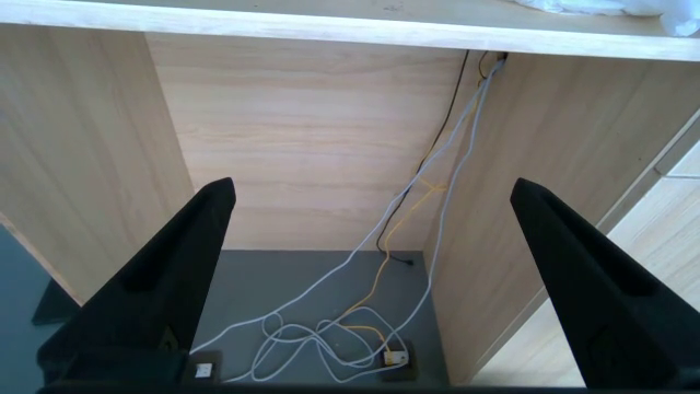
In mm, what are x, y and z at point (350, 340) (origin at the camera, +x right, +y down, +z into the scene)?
(-1, 364, 1038)

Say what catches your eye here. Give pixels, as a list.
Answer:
- loose cables [327,339]

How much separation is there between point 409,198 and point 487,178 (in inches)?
11.46

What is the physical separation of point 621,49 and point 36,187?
655mm

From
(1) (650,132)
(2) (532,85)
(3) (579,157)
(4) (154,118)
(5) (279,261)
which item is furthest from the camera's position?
(5) (279,261)

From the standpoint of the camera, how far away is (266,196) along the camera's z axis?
3.363ft

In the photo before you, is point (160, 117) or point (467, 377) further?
point (467, 377)

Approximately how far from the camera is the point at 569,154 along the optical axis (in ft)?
1.824

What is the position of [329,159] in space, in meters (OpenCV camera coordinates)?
(-0.054, -0.130, 0.943)

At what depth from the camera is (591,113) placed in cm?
51.5

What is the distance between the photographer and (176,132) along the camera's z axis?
2.809ft

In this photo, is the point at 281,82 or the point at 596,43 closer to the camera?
the point at 596,43

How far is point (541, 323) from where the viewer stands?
0.668 metres

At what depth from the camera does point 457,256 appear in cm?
94.9

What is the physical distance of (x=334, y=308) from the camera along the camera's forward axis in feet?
3.571

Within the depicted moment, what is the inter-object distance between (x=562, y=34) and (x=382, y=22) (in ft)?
0.465

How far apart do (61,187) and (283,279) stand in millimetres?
694

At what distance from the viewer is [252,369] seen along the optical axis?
982mm
